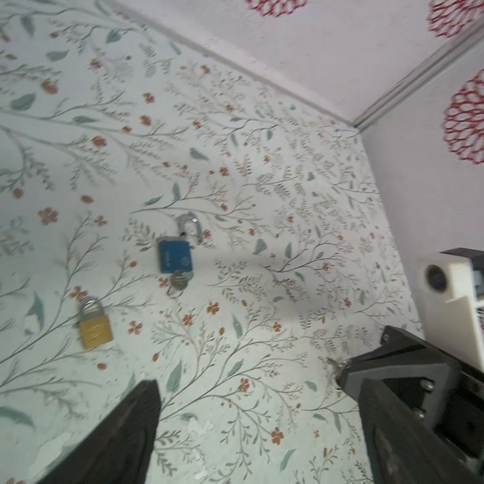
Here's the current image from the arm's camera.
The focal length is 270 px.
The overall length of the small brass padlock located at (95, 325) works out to 0.046 meters.
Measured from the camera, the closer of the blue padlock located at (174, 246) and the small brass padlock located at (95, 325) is the small brass padlock.
